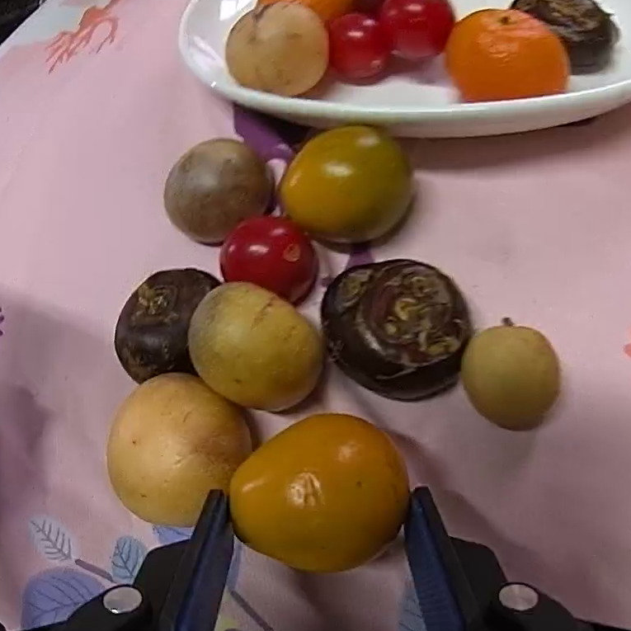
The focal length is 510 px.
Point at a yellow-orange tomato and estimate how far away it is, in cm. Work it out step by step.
Location: (317, 500)
Opposite edges: (251, 548), (394, 446)
Apparent size = sqrt((394 - 251)^2 + (548 - 446)^2) = 176 px
Real size ≈ 4.1 cm
Distance from the camera = focal length * real size / apparent size = 510 * 4.1 / 176 = 11.9 cm
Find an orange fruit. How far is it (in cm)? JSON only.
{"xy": [501, 54], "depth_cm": 13.6}
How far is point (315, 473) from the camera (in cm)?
11.1
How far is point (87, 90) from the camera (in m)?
0.264
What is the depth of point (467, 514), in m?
0.131
